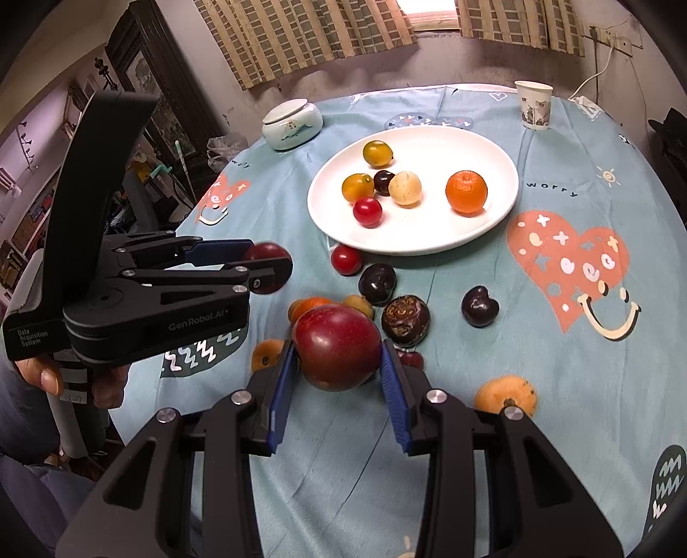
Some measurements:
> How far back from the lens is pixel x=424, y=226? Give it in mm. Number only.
261
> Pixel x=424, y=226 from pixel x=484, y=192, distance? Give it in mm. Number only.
74
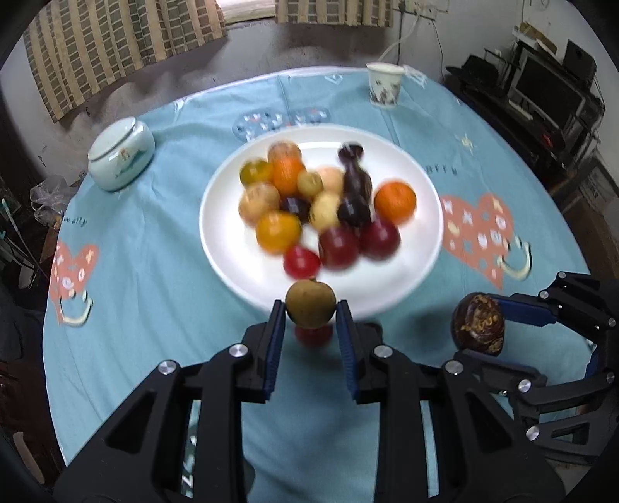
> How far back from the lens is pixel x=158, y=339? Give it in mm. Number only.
190
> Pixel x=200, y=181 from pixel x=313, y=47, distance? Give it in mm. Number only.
892
